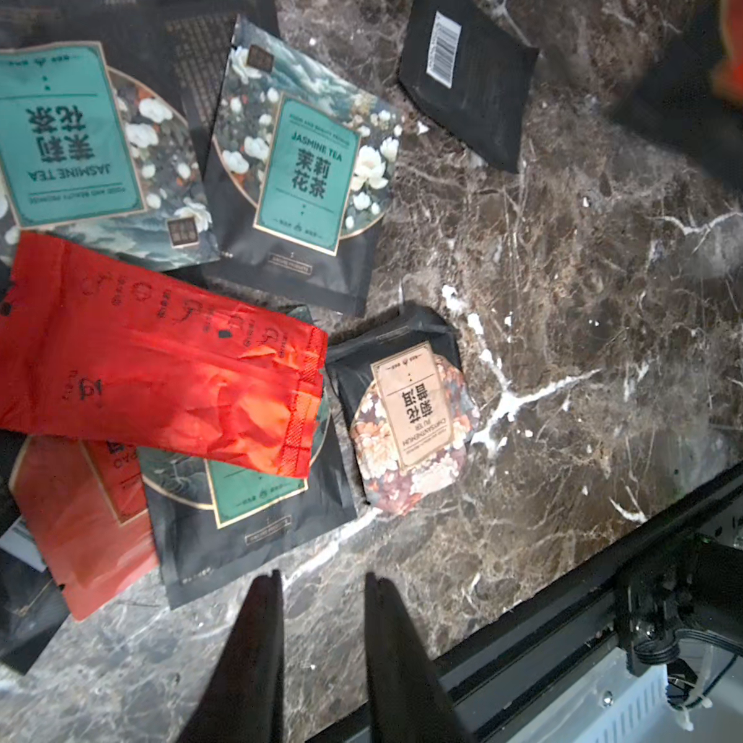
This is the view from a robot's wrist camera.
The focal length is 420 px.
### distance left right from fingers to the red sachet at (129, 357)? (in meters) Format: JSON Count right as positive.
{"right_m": -0.062}

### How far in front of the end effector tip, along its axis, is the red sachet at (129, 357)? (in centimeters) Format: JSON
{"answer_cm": 4.9}

